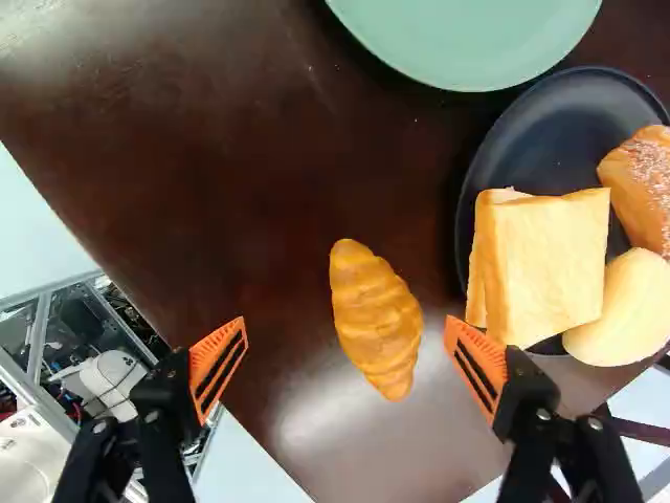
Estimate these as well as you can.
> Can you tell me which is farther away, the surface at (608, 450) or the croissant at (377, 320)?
croissant at (377, 320)
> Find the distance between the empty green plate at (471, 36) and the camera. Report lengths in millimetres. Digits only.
176
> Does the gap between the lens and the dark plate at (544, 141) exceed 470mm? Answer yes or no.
no
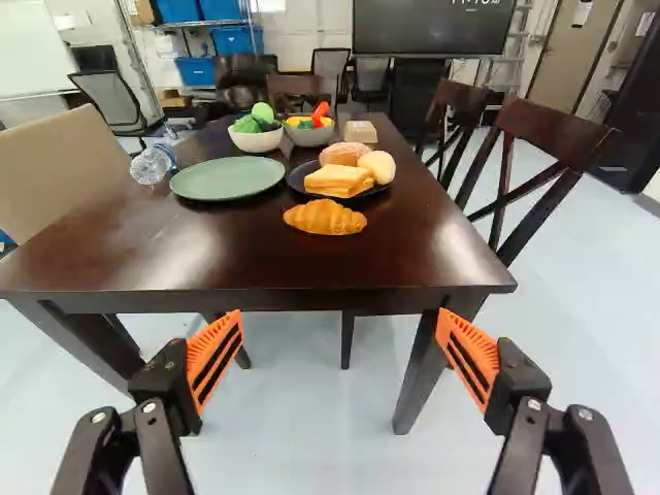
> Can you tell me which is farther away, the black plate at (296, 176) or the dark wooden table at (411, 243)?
black plate
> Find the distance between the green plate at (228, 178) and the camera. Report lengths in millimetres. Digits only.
577
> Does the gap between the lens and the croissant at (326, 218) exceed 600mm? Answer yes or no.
no
